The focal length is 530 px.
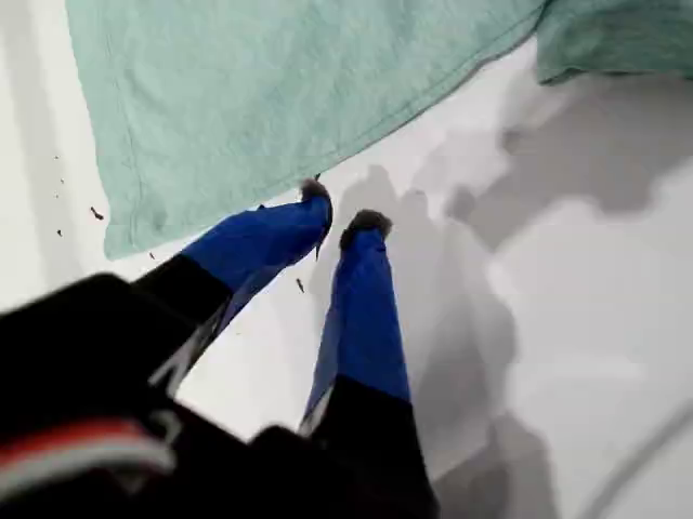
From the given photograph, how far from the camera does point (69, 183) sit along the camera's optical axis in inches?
10.98

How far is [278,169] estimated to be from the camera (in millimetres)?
218

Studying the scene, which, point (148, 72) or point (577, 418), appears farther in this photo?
point (148, 72)

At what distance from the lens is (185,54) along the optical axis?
0.232 metres

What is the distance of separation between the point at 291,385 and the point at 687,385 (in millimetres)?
144

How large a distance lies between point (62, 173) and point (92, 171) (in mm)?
22

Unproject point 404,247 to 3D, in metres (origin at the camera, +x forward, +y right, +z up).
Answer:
(0.201, 0.023, 0.005)

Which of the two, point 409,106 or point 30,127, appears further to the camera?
point 30,127

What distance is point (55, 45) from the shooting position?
274 millimetres

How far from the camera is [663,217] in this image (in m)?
0.162

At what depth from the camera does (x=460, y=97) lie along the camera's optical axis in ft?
0.615

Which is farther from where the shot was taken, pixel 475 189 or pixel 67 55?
pixel 67 55

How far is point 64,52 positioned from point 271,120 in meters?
0.134

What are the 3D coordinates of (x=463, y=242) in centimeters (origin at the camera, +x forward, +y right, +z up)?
(19.1, 4.4, 0.6)

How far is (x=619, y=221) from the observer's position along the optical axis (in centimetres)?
16.7

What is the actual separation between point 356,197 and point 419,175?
1.04 inches

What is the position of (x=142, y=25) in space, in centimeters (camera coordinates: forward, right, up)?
(24.6, -9.2, 10.8)

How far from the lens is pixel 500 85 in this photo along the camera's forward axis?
18.1 cm

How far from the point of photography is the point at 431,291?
0.649ft

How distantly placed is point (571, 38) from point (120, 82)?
20.0 centimetres

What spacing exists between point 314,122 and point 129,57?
0.108m
